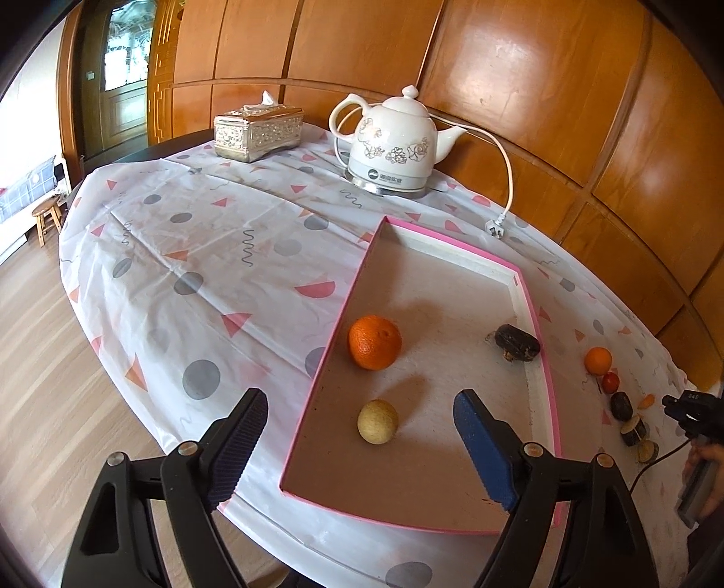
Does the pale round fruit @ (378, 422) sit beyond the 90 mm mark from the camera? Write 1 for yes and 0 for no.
1

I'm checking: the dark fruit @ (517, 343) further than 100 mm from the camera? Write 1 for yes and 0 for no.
1

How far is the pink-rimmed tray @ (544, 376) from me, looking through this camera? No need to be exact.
203 mm from the camera.

